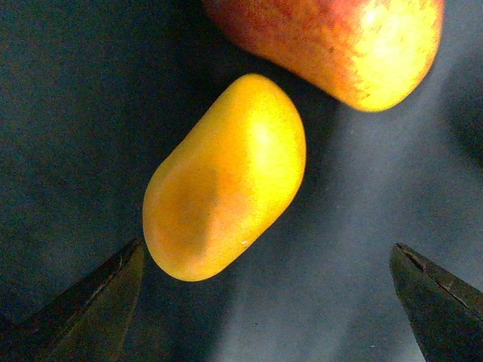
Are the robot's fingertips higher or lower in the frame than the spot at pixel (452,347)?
higher

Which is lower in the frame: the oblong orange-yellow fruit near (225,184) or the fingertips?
the fingertips

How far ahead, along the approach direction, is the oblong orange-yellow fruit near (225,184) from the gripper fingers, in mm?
37mm

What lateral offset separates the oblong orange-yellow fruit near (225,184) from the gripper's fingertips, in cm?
1.5cm left

